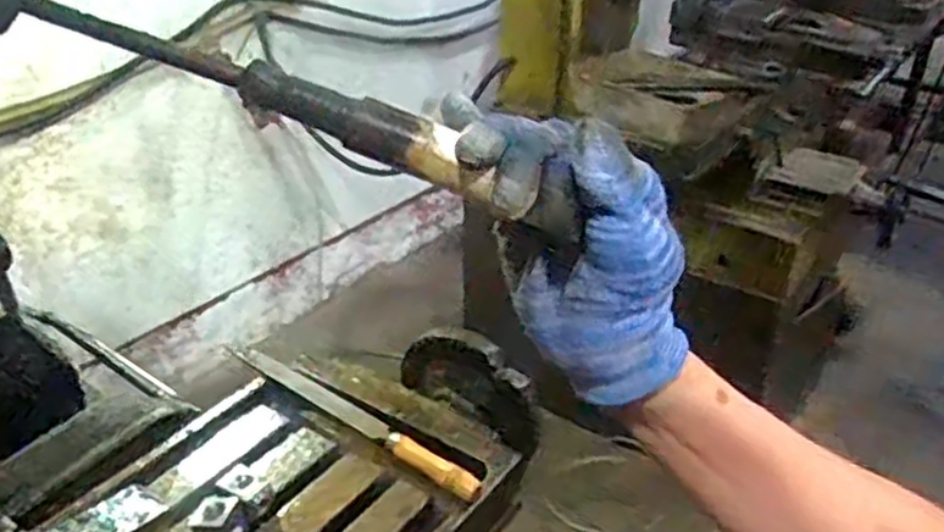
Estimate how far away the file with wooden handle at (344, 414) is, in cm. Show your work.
Edges: (239, 350), (479, 494)
Real size ≈ 22.4 cm
Size in pixels = sqrt((479 - 239)^2 + (494 - 350)^2) = 280 px
Focal length ≈ 840 px
Distance = focal length * real size / size in pixels = 840 * 22.4 / 280 = 67.2 cm
